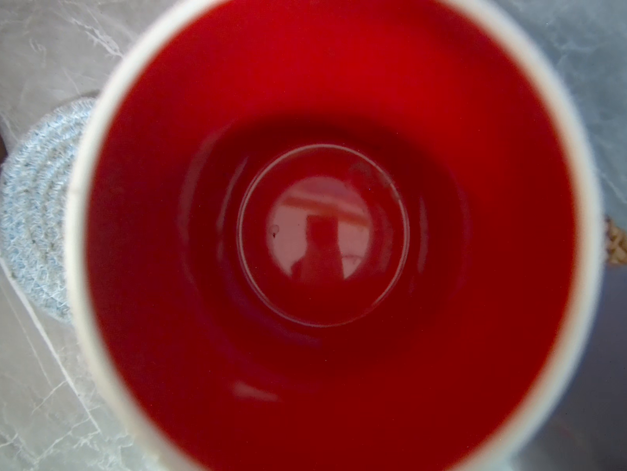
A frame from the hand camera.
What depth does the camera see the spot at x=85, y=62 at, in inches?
Roughly 5.3 inches from the viewpoint.
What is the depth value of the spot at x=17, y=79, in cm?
Around 13.9 centimeters.
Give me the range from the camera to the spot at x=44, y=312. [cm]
About 14.5 centimeters.
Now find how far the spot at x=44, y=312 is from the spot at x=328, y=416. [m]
Roughly 0.172 meters in a straight line.
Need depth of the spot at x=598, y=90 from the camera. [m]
Depth: 0.119 meters.
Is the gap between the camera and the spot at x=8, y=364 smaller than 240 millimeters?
yes
